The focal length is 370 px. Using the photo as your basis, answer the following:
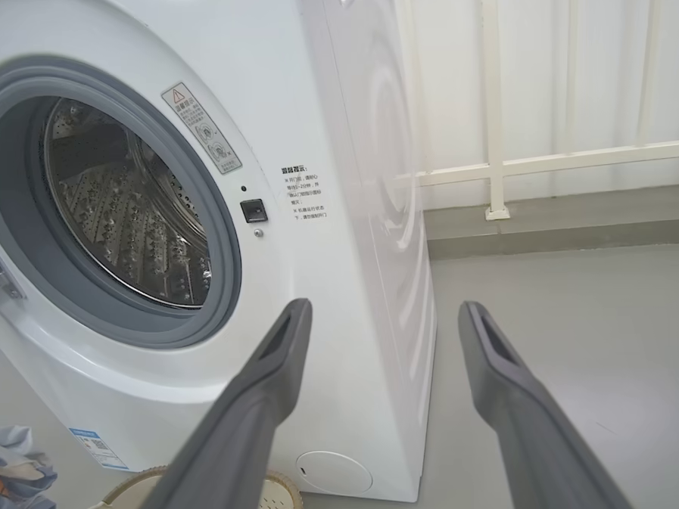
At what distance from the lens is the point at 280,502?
17.57 inches

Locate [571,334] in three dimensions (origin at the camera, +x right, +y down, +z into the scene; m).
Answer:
(0.438, 0.153, 0.659)

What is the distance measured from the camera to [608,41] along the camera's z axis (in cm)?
75.2

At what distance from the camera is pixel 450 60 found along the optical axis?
844mm

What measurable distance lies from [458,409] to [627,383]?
272 mm

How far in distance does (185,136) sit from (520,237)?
82.7cm

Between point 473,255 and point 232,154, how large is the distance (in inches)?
30.77

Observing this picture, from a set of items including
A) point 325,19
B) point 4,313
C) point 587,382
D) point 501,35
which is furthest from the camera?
point 501,35

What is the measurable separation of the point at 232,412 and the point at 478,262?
3.093 feet

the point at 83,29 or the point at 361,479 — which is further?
the point at 361,479

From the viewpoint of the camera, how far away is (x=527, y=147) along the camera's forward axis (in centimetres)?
89.9

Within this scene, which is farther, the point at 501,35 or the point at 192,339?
the point at 501,35

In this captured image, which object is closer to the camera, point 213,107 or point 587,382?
point 213,107

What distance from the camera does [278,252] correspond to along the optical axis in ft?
1.13

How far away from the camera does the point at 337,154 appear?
27.6cm

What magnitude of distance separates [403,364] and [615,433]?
0.34 meters

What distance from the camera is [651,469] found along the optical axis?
43.2cm

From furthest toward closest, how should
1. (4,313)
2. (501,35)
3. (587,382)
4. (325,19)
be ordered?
(501,35) > (587,382) > (4,313) > (325,19)

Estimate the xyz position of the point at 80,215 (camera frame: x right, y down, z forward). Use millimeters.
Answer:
(-356, -53, 533)

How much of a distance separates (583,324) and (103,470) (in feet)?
3.02

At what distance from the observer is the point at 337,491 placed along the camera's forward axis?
49.9 centimetres

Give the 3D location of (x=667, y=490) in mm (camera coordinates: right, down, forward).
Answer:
(404, 294, 407)

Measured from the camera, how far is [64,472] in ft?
2.25
